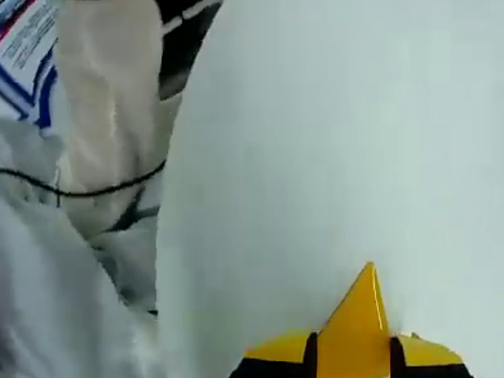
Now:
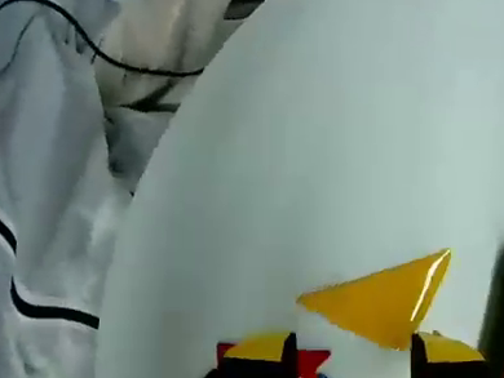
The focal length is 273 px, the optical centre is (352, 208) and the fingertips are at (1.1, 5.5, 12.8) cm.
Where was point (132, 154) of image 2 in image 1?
[136, 273]
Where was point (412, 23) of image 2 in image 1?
[341, 29]
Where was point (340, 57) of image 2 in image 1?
[286, 96]
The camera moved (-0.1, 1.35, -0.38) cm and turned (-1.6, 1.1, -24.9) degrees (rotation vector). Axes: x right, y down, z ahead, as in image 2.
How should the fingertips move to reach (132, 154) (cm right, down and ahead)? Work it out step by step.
In image 1: (136, 273)
Lens distortion: too large to triangulate
Depth by eye ≈ 20.4 cm
Right of the camera ≈ -22.1 cm
Down from the camera ≈ -5.5 cm
Offset = (right, down, depth) - fingertips = (-22.1, -5.5, 20.4) - (1.1, 5.5, 12.8) = (-23.2, -11.0, 7.6) cm
If I closed now, would that point be between the fingertips? no
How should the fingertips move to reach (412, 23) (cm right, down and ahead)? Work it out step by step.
In image 1: (341, 29)
Lens distortion: too large to triangulate
Depth by eye ≈ 18.9 cm
Right of the camera ≈ 5.1 cm
Down from the camera ≈ -15.7 cm
Offset = (right, down, depth) - fingertips = (5.1, -15.7, 18.9) - (1.1, 5.5, 12.8) = (4.0, -21.2, 6.1) cm
If I closed now, would that point be between the fingertips? no
